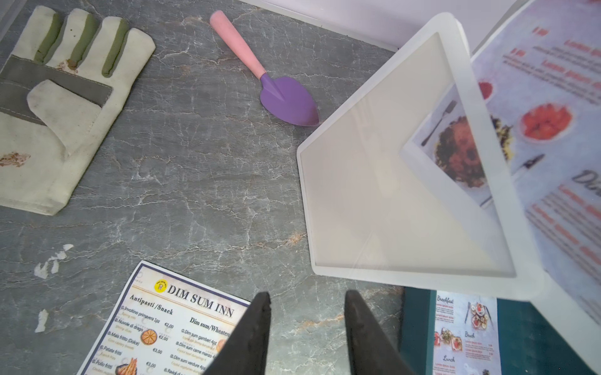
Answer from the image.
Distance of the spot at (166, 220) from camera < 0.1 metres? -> No
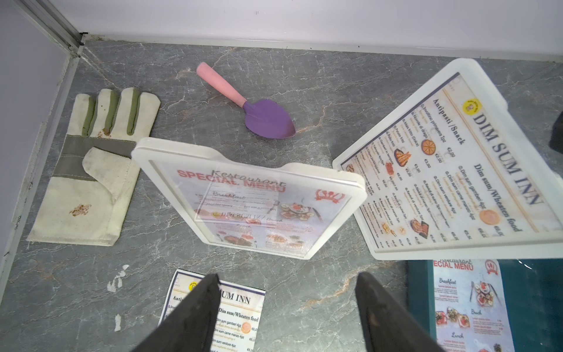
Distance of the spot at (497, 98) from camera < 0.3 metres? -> Yes
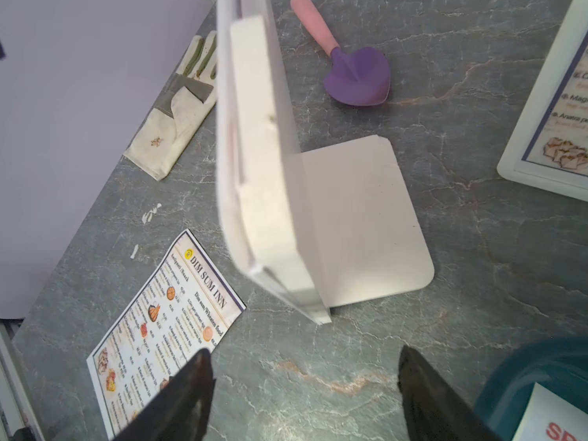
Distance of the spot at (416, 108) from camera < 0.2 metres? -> No
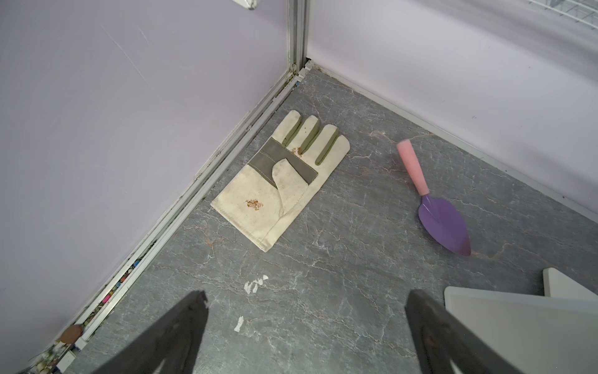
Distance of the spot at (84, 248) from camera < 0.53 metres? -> Yes
